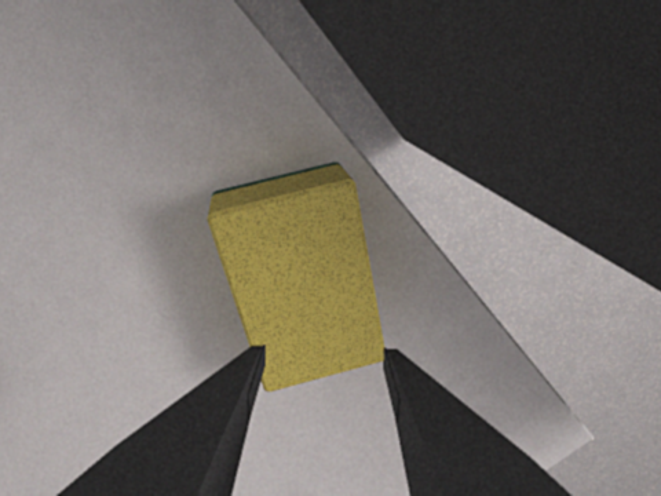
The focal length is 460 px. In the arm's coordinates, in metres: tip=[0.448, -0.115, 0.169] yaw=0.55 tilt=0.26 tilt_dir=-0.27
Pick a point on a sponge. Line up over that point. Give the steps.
Sponge: pixel (299, 273)
Going straight down, the gripper lands at: (295, 247)
Offset right in the image: about 0.002 m
Offset up in the image: about -0.014 m
Image right, in the arm's axes = (cos(yaw), sin(yaw)) = (cos(0.55), sin(0.55)) = (0.853, 0.523)
Image up, in the arm's axes = (-sin(yaw), cos(yaw)) = (-0.523, 0.853)
Move = offset right * image right + offset up * image up = 0.002 * (0.853, 0.523) + (-0.014) * (-0.523, 0.853) = (0.009, -0.011) m
Target = tip + move = (0.448, -0.115) + (0.009, -0.011) = (0.457, -0.126) m
Length of the move = sqrt(0.009^2 + (-0.011)^2) = 0.014 m
Already lined up (within 0.02 m)? 0.014 < 0.02, so yes
